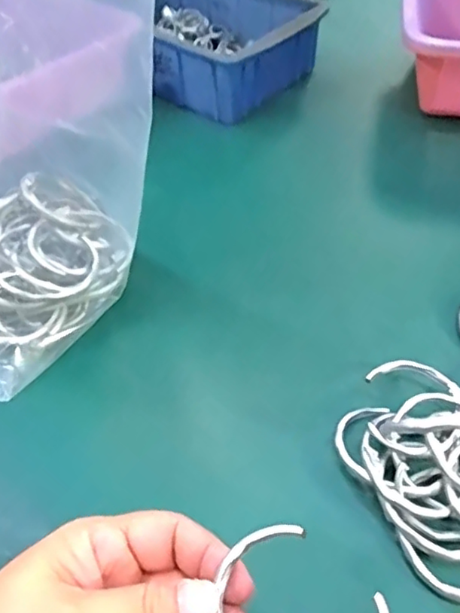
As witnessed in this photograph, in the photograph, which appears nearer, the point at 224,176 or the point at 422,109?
the point at 224,176

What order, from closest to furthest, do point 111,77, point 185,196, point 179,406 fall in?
1. point 179,406
2. point 185,196
3. point 111,77

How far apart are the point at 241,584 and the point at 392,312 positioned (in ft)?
0.79

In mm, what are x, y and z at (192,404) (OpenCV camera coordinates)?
(-24, 62, 365)

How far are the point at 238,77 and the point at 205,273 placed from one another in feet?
0.78

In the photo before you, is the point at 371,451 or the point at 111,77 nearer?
the point at 371,451

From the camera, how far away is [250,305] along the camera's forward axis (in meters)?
0.41

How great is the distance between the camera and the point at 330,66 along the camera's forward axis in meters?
0.67

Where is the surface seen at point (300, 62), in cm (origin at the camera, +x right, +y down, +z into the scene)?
(7.7, -26.6, 63.5)

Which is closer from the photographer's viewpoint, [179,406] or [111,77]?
[179,406]

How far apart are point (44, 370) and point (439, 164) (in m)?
0.40

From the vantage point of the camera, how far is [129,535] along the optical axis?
0.23 meters

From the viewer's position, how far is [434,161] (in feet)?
1.79

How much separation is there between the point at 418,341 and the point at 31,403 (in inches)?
9.97

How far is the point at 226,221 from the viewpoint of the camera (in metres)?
0.47

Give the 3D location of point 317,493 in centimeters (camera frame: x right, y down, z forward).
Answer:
(4.8, 10.3, 31.9)

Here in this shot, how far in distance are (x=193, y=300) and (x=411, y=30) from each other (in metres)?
0.34

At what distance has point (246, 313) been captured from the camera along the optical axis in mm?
409

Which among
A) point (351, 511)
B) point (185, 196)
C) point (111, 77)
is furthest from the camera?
point (111, 77)

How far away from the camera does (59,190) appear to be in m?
0.44

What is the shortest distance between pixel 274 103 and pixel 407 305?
30.4 cm

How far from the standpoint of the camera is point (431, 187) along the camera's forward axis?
1.690 feet

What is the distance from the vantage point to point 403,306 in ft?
1.34
